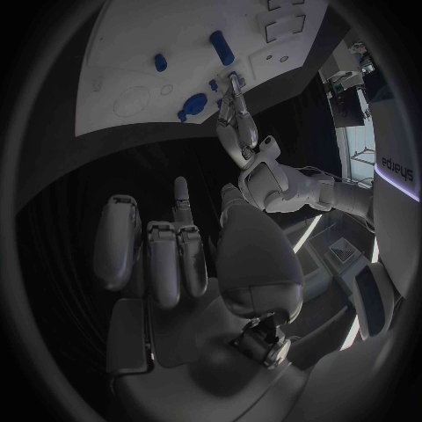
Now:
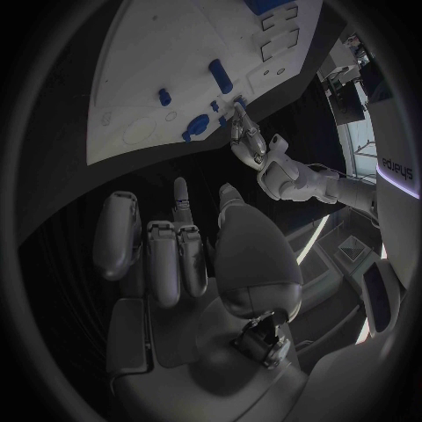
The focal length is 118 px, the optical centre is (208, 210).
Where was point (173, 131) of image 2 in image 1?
[168, 108]
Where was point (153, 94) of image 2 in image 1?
[149, 59]
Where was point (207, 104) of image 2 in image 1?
[206, 82]
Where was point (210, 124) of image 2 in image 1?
[208, 106]
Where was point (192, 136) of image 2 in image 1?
[187, 116]
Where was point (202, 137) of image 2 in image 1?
[199, 120]
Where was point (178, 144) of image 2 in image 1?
[173, 124]
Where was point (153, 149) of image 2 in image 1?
[146, 127]
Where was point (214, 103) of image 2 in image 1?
[213, 82]
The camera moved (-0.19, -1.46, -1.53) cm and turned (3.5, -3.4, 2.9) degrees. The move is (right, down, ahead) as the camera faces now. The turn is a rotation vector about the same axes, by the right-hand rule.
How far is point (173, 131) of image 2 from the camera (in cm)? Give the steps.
Same point in image 1: (168, 108)
Lens distortion: too large to triangulate
Depth ≈ 24.0 cm
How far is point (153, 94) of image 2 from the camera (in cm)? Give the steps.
Same point in image 1: (149, 59)
Lens distortion: too large to triangulate
Depth ≈ 10.4 cm
